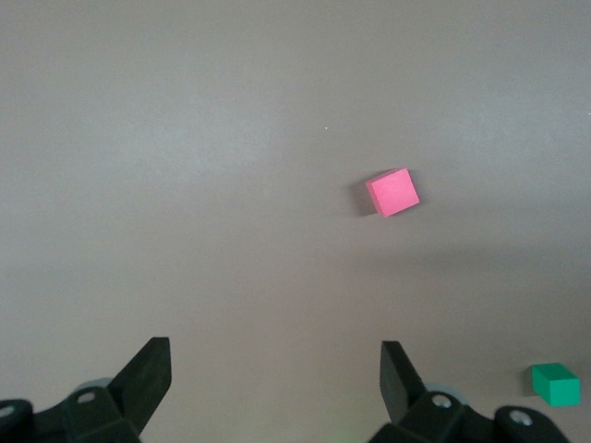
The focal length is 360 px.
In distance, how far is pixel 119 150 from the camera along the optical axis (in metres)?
0.622

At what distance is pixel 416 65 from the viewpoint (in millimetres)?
582

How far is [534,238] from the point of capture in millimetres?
620

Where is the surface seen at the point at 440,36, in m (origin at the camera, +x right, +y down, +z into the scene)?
(0.231, -0.306, 0.574)

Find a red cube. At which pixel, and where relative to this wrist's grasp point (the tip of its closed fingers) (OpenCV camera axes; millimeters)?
(392, 192), offset (157, -114, 393)

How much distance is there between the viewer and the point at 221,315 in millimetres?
663

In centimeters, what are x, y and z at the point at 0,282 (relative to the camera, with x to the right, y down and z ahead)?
(-56.1, 10.8, 66.8)

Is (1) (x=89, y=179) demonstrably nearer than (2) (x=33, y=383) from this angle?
Yes

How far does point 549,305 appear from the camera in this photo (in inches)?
25.12

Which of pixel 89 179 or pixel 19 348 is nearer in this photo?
pixel 89 179

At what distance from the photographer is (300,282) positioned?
0.648 m

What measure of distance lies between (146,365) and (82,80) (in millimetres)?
644

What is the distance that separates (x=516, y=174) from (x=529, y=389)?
0.402 meters

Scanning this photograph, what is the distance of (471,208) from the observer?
2.019 ft

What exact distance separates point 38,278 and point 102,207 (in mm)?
190

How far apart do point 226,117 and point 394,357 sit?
1.805 ft

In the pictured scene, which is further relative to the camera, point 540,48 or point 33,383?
point 33,383

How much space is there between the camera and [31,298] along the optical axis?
0.671 m

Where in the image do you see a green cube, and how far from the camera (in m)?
(556, 385), 0.609 m
